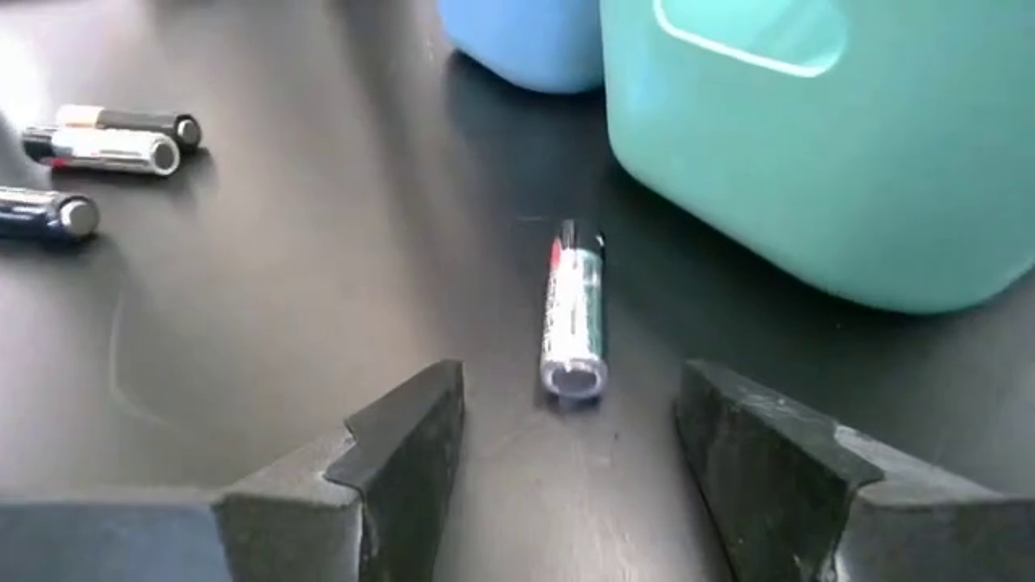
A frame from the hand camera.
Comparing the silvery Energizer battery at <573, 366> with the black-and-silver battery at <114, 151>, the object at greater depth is the black-and-silver battery.
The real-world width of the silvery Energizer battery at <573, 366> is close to 1.1 cm.
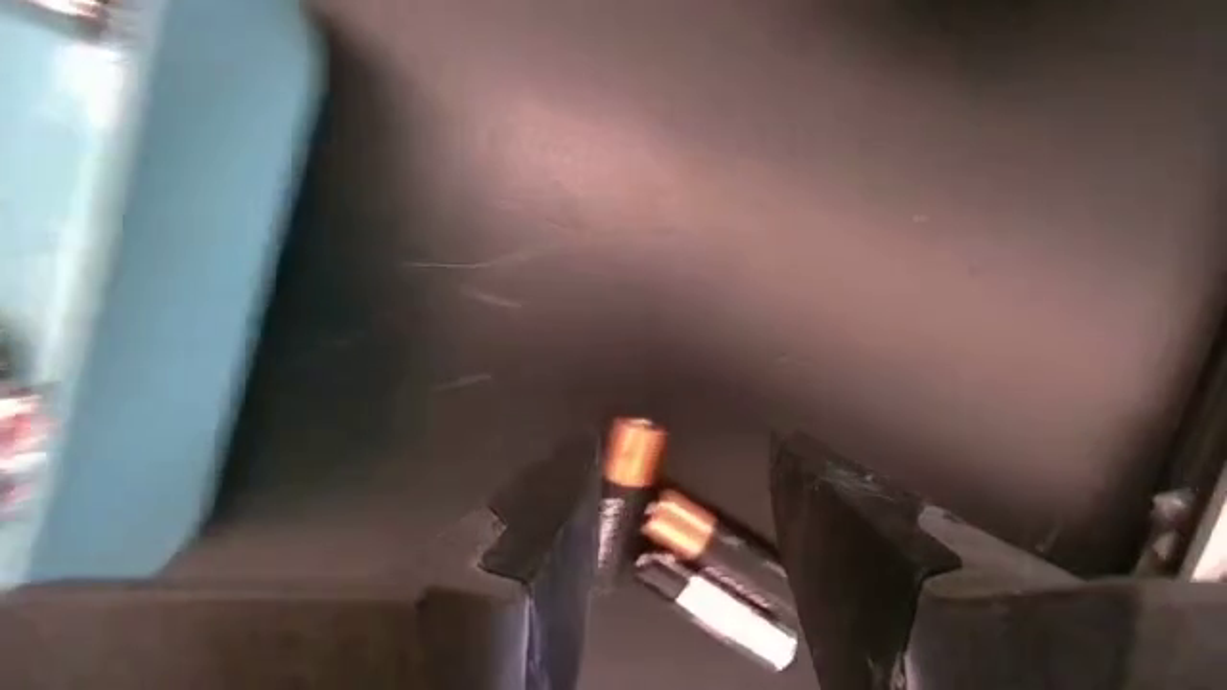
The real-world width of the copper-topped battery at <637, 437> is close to 1.5 cm.
